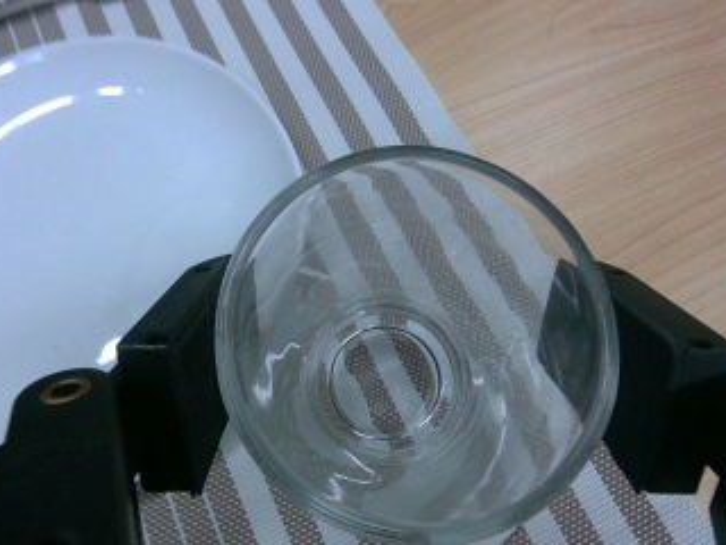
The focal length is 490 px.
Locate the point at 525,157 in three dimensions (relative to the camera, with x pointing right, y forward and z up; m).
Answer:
(0.073, 0.223, 0.052)

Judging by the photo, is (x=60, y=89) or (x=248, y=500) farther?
(x=60, y=89)

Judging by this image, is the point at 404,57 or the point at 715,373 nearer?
the point at 715,373

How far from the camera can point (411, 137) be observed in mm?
228

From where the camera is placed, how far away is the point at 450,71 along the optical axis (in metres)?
0.238

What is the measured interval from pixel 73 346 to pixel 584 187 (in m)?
0.229

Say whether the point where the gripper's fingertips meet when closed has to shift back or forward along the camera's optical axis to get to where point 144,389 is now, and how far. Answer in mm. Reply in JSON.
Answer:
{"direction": "back", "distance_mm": 41}

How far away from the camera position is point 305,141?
0.230m

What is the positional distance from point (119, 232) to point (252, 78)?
3.89 inches

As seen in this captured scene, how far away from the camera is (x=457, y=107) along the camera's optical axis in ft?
0.761

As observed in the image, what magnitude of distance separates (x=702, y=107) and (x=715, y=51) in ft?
0.109

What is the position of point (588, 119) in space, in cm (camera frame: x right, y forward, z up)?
(10.4, 22.7, 7.0)

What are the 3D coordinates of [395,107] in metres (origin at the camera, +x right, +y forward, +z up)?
(0.015, 0.233, 0.078)

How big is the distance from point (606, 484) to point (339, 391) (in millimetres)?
105

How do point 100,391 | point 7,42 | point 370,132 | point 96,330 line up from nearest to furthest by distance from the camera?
point 100,391 < point 96,330 < point 370,132 < point 7,42

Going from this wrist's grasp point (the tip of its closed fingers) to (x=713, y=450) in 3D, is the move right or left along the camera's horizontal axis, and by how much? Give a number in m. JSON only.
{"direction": "right", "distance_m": 0.045}

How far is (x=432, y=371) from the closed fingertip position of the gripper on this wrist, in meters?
0.066

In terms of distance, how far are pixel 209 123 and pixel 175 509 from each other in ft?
0.536

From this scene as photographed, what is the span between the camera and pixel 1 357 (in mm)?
202

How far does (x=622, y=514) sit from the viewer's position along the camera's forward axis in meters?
0.179

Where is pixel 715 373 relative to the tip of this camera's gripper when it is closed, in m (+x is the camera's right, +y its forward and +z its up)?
(0.043, -0.043, -0.007)

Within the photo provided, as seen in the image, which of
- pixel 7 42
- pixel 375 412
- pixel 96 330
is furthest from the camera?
pixel 7 42

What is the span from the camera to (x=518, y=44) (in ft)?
0.790

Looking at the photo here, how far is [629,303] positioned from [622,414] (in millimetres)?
19

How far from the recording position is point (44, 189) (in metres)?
0.225

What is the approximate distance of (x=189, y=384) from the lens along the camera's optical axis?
0.076 metres

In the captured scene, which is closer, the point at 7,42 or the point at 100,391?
the point at 100,391
